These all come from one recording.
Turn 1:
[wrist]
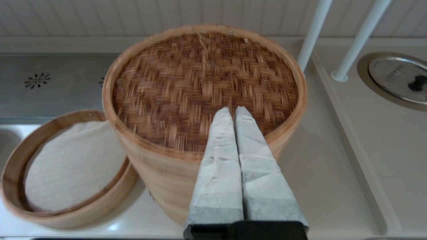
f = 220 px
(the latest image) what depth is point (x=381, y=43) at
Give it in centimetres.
89.3 centimetres
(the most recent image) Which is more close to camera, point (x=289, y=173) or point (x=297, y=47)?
point (x=289, y=173)
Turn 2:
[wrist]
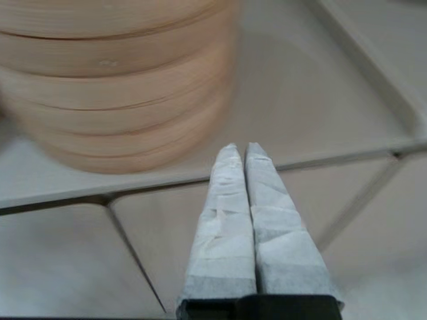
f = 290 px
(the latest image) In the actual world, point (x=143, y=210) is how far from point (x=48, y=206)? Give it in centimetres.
11.6 centimetres
